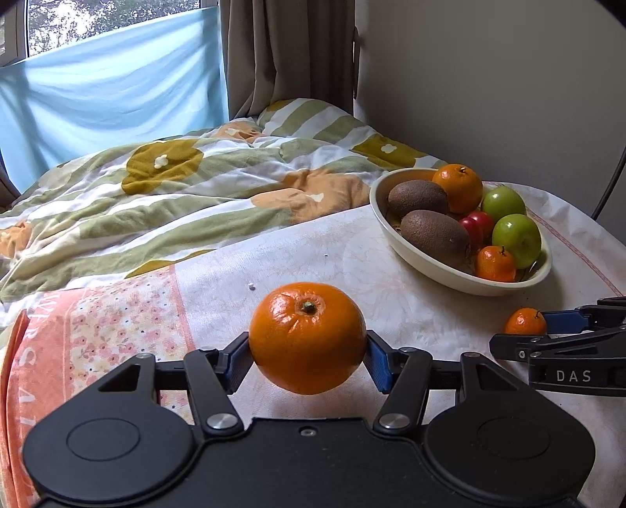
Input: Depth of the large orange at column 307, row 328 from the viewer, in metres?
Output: Around 0.11 metres.
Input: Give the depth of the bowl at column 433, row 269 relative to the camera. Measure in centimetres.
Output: Maybe 20 centimetres.
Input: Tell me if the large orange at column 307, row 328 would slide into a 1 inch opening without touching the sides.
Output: nope
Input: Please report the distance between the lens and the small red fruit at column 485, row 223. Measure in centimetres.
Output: It's roughly 24 centimetres from the lens.
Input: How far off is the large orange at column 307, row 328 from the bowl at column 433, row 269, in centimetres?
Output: Close to 13 centimetres.
